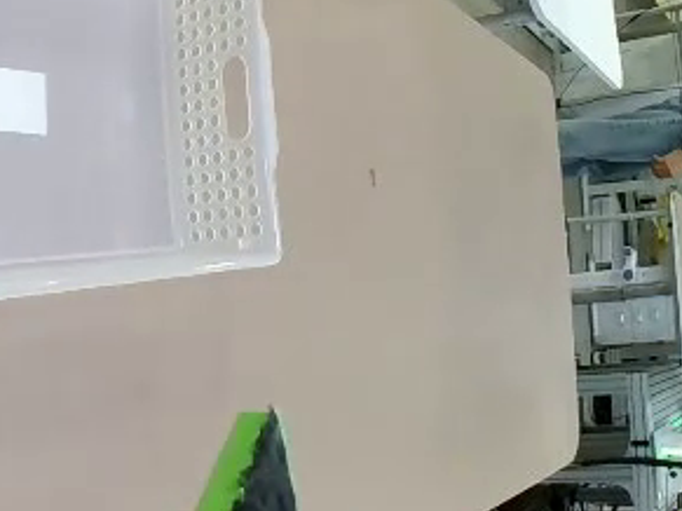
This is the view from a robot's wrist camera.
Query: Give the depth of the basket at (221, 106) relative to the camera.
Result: That's 52.6 centimeters.
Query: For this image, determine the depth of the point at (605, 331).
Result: About 334.6 centimeters from the camera.
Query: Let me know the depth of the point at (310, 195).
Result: Estimated at 67.6 centimeters.
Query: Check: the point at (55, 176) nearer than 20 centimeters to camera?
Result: no
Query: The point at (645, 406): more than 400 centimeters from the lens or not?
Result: no
